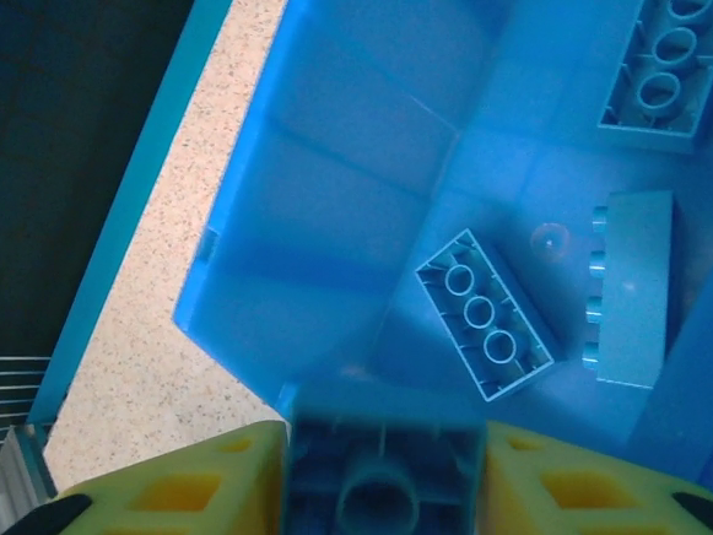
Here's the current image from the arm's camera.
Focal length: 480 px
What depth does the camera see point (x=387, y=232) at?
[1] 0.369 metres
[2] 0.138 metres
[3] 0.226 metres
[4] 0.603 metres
3
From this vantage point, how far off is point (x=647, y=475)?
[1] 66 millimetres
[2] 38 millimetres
1
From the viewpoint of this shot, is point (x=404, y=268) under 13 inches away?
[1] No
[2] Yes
2
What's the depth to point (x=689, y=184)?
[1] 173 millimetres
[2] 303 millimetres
1
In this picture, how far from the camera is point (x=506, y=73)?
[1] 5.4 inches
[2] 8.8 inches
2
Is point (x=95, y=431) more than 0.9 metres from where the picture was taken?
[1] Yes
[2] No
2
